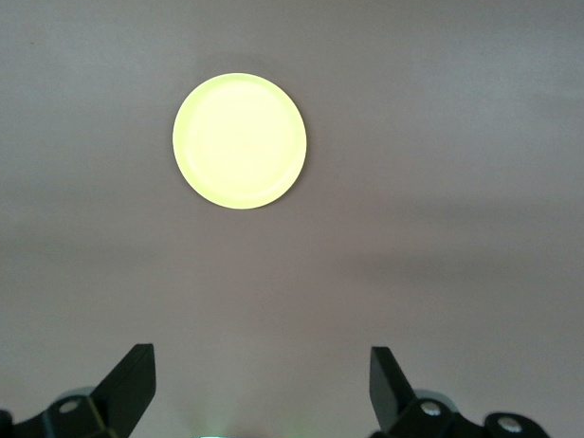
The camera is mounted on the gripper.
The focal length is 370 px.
Input: In this picture, how far from the camera is the point at (x=229, y=191)? Answer in a sentence.
Output: The z-distance from the camera to the point at (x=229, y=191) is 53.9 centimetres.
Input: Distance of the point at (x=84, y=253) from the lens? Answer in a sentence.
Output: The point at (x=84, y=253) has a depth from the camera of 57.0 centimetres.
Input: what is distance of the point at (x=290, y=43) to the camera
Answer in a sentence.
Output: The camera sees the point at (x=290, y=43) at a depth of 48.9 centimetres.
Input: the camera and the point at (x=215, y=295) less than 79 centimetres apart? Write 1 for yes and 0 for no.
Output: 1
Input: How far are the point at (x=229, y=191) and the point at (x=215, y=295) from each other? Answer in a sentence.
Output: Measured point to point, the point at (x=229, y=191) and the point at (x=215, y=295) are 17.3 centimetres apart.
Input: What's the camera's distance to the point at (x=139, y=241)? Answer in a sentence.
Output: Measured from the camera, the point at (x=139, y=241) is 56.5 centimetres away.
Input: camera to the point at (x=305, y=258) distance pls
Answer in a sentence.
Output: The distance from the camera to the point at (x=305, y=258) is 57.2 centimetres.
